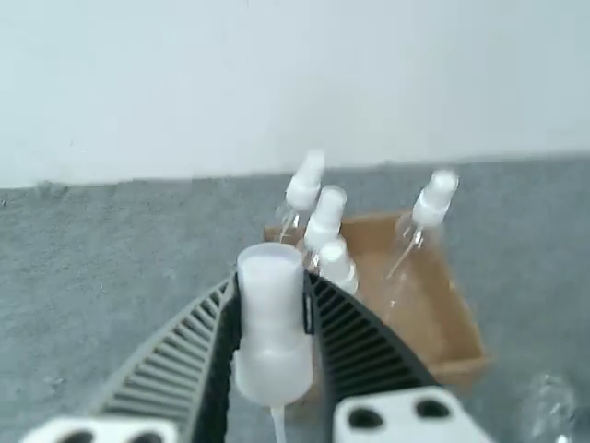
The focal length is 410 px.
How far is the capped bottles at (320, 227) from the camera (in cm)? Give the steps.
Actual size ≈ 2.3 cm
Edges: (308, 222), (338, 235)
Apparent size = √((338 − 308)² + (235 − 222)²) = 33 px
Distance = focal length × actual size ÷ apparent size = 410 × 2.3 ÷ 33 = 28.6 cm
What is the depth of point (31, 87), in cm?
44.4
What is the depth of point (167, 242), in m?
0.461
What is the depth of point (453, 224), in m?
0.480
